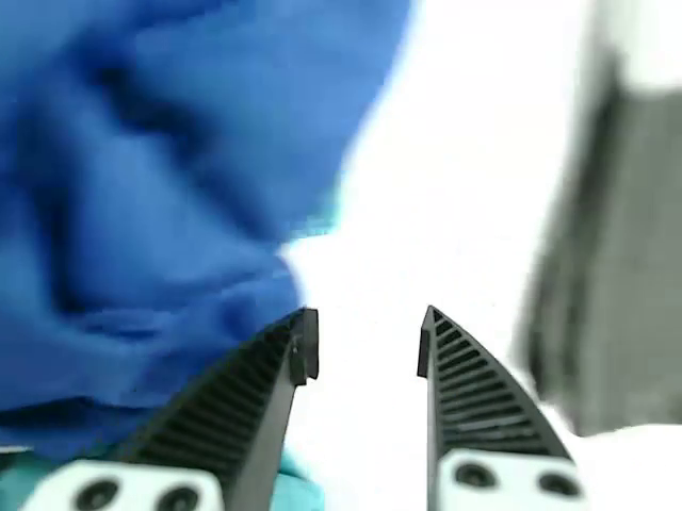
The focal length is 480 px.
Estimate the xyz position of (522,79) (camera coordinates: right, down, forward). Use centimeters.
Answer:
(5.4, -5.2, 14.3)

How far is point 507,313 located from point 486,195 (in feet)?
0.149

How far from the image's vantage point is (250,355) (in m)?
0.109

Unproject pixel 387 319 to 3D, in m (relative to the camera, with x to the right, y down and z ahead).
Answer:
(0.017, 0.023, 0.173)

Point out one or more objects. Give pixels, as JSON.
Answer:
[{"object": "blue shirt", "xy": [161, 160]}]

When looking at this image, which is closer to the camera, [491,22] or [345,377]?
[491,22]

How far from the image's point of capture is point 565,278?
0.560 ft

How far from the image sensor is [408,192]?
155 mm

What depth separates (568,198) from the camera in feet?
0.523

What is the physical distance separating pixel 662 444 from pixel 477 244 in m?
0.127

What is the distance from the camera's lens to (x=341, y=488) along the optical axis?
0.673 feet

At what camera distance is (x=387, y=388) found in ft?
0.605

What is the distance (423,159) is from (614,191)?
66mm

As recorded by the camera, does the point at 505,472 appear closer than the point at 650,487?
Yes

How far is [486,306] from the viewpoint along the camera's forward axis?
17.1cm

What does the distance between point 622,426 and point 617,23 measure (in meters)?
0.153

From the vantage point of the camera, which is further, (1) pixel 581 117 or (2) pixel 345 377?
(2) pixel 345 377

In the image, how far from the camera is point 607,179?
158 millimetres
